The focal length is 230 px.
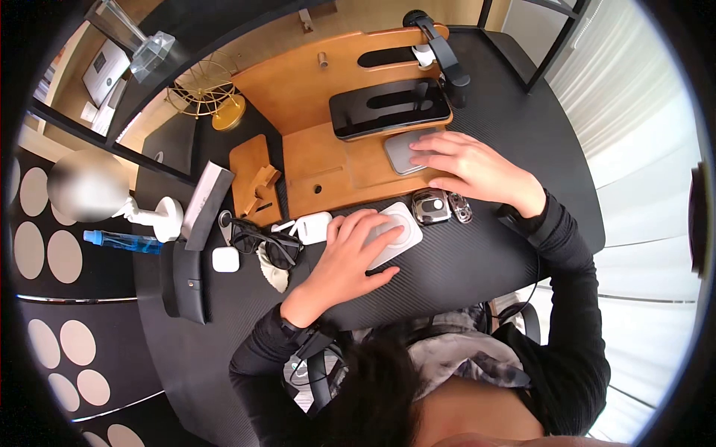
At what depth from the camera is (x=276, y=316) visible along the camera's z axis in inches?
10.87

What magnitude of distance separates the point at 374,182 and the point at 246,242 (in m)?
0.23

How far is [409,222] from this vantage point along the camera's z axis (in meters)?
0.31

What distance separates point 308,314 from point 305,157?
0.24 metres

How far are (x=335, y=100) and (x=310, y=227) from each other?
0.697ft

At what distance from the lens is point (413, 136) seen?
312 millimetres

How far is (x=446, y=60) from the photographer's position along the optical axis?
19.8cm

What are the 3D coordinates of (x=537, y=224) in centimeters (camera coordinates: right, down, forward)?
(21.9, 0.4, 22.1)

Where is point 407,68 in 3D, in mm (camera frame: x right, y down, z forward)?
(63, -205, 253)

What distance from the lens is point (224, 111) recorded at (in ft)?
1.31

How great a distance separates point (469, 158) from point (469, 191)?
4.0 centimetres

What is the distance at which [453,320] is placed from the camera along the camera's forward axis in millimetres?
407

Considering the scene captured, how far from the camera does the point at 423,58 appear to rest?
10.78 inches

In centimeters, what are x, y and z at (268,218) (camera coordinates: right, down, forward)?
(-14.8, -0.4, 34.6)

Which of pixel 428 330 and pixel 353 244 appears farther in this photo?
pixel 428 330

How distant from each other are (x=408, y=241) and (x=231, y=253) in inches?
11.36

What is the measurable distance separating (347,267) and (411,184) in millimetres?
149

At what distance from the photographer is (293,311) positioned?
0.27 m

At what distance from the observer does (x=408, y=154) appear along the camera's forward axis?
31.5 cm
